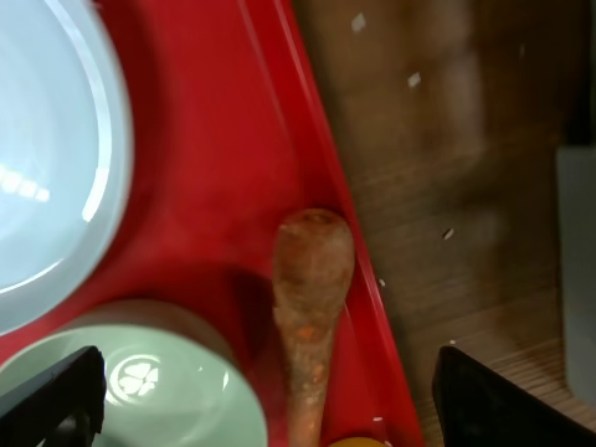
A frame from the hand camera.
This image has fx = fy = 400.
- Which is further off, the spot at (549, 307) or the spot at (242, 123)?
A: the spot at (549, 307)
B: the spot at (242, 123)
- A
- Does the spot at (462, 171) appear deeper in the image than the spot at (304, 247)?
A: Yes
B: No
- A
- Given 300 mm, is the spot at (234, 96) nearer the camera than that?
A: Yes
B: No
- A
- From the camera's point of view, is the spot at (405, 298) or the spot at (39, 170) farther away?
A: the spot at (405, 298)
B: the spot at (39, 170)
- A
